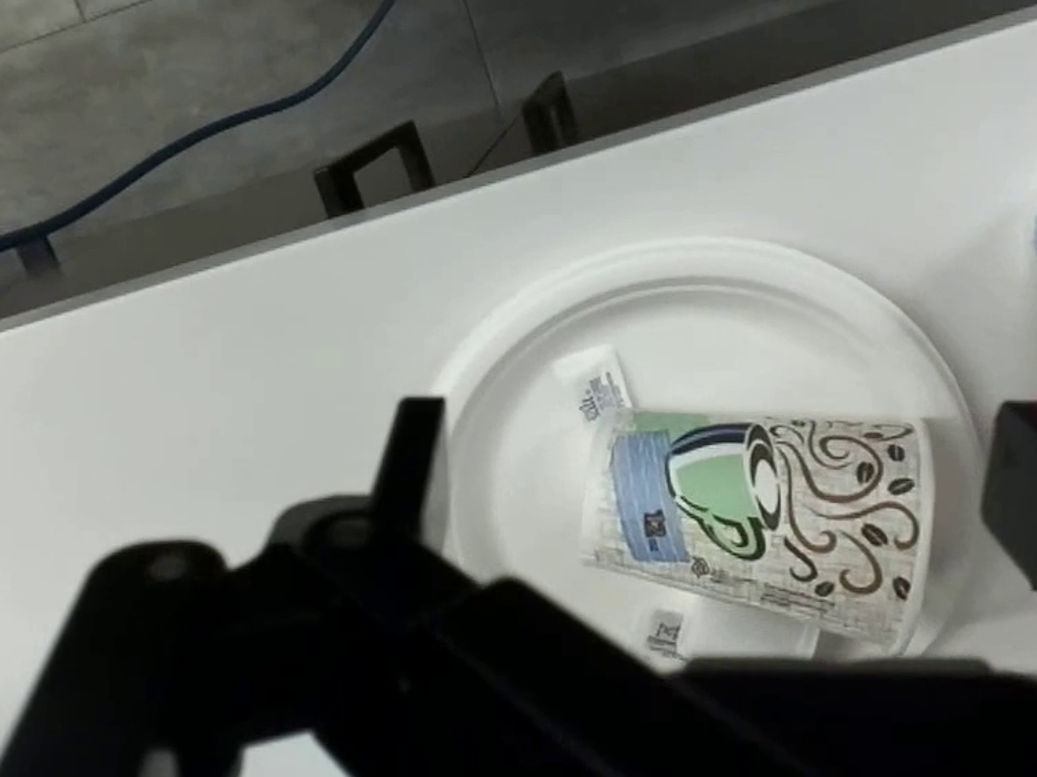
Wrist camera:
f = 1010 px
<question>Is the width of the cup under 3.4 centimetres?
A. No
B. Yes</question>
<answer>A</answer>
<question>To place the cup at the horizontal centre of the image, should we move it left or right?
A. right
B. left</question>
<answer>B</answer>
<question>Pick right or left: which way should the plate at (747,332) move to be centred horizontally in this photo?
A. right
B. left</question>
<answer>B</answer>
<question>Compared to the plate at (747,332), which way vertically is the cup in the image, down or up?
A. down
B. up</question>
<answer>A</answer>
